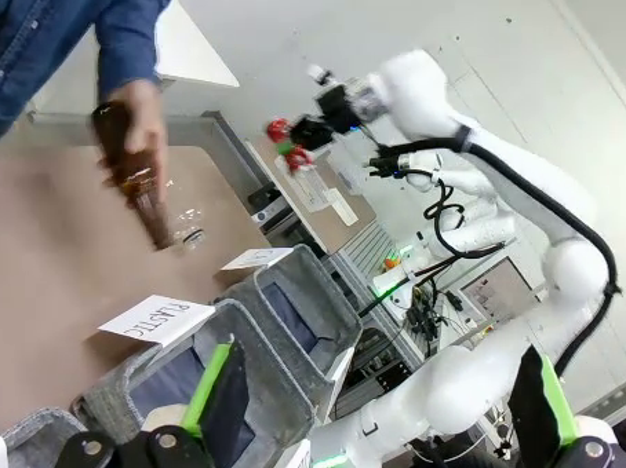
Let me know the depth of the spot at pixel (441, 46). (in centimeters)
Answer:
304.7 centimeters
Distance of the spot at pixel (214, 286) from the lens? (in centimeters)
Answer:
86.4 centimeters
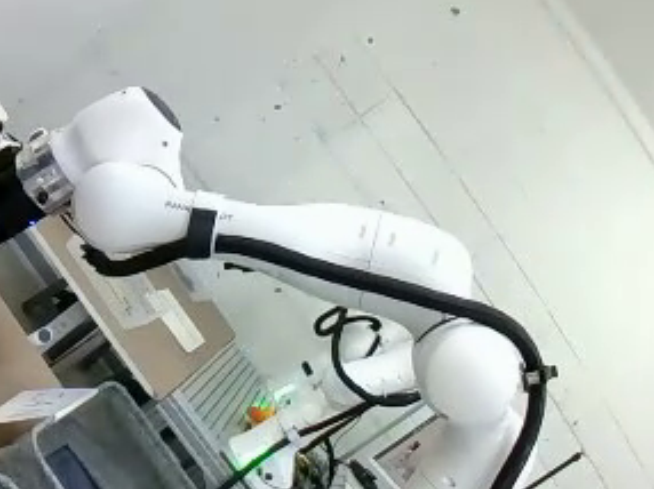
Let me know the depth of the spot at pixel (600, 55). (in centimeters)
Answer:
318.1 centimeters
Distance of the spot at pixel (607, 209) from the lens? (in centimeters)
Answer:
322.5 centimeters
